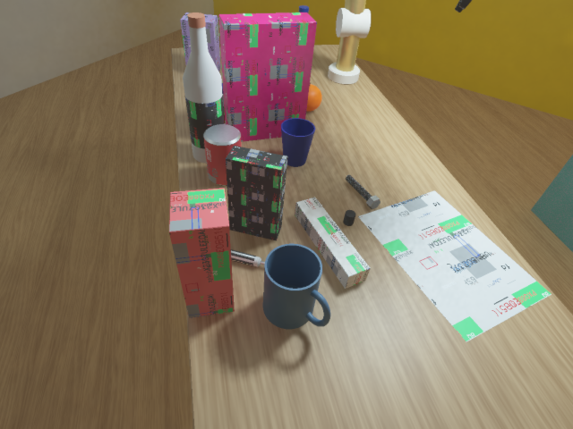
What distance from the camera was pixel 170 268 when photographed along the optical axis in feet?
5.30

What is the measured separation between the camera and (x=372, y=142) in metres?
0.95

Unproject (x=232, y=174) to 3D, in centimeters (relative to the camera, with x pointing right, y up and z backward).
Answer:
(-8.9, 6.5, -60.3)

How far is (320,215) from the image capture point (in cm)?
69.5

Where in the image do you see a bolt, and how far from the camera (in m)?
(363, 193), 0.779 m

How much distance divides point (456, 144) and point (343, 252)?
7.200 ft

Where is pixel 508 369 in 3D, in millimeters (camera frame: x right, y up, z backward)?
(329, -230, -545)

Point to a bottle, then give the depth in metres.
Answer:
(201, 87), 0.712 metres

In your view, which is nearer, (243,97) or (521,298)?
(521,298)

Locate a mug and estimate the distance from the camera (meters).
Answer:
(293,274), 0.598 meters

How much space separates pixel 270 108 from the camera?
2.854 ft

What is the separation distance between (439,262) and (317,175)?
1.044ft

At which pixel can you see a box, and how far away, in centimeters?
(255,191), 61.6 centimeters

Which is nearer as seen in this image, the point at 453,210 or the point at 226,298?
the point at 226,298

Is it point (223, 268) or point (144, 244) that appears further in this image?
point (144, 244)

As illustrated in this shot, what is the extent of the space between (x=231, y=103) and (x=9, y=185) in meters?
1.71

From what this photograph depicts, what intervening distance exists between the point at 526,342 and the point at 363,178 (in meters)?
0.44

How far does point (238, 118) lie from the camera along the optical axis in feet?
2.83

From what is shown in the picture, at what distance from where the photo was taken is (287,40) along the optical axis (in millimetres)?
769

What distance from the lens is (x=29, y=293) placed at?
148.2 centimetres

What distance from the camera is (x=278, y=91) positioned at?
845mm
